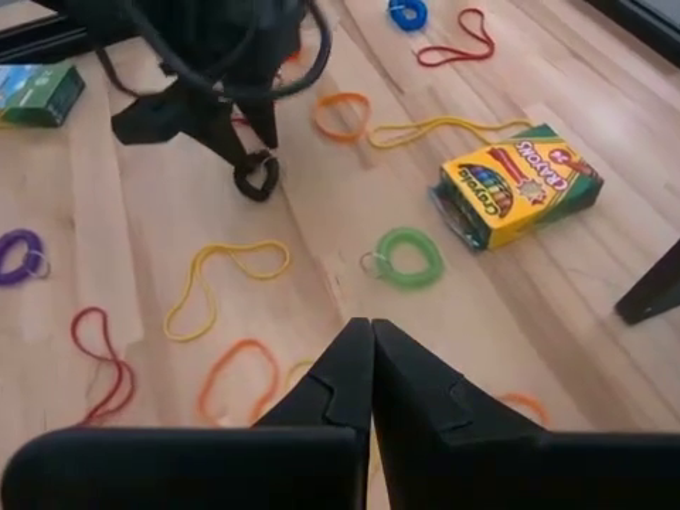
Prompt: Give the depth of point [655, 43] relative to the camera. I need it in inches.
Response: Somewhere near 17.6 inches.

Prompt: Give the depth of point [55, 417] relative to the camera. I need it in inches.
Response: Somewhere near 12.2 inches.

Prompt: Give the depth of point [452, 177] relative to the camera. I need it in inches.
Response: Somewhere near 14.0 inches.

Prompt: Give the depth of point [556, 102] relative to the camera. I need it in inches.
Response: Somewhere near 16.7 inches.

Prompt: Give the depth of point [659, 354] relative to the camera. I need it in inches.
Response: Somewhere near 11.5 inches.

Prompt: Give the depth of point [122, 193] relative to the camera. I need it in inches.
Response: Somewhere near 16.4 inches.

